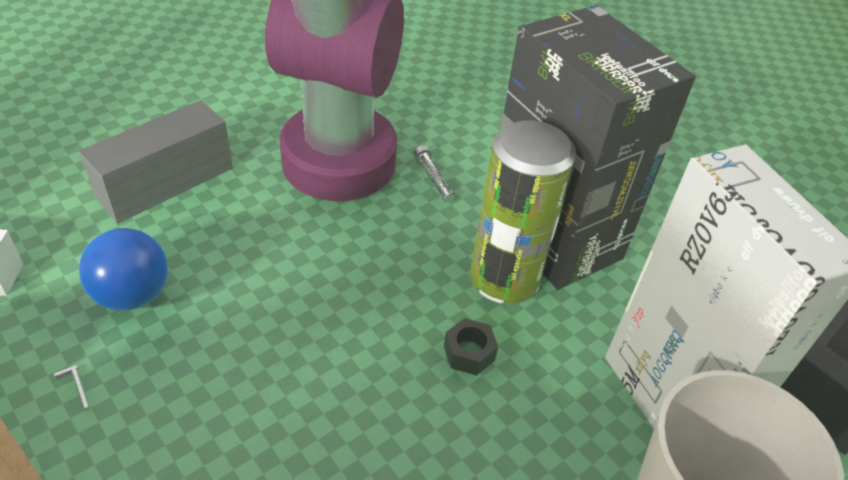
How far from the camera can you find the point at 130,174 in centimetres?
55.5

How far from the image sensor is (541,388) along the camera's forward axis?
1.633 feet

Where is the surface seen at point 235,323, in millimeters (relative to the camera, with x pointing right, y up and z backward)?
(-132, -58, -517)

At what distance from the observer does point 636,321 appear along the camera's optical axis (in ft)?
1.543

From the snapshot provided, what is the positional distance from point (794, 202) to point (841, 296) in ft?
0.164

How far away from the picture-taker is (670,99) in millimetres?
463

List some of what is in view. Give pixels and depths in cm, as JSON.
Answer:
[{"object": "hex key", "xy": [77, 384], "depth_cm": 47.1}, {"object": "nut", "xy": [476, 336], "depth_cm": 51.4}]

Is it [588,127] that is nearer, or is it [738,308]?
[738,308]

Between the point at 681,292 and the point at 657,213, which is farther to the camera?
the point at 657,213

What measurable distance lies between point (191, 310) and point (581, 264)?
28.5 cm

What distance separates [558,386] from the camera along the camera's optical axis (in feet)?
1.640

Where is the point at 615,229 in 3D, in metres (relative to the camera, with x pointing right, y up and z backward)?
(0.140, 0.008, -0.542)

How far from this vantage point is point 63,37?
0.743 meters

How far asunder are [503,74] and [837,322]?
395 millimetres

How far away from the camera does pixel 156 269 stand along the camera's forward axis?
1.626 feet

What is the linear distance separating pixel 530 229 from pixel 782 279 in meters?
0.170

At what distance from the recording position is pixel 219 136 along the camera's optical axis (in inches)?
23.44

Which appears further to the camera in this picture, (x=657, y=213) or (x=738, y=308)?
(x=657, y=213)
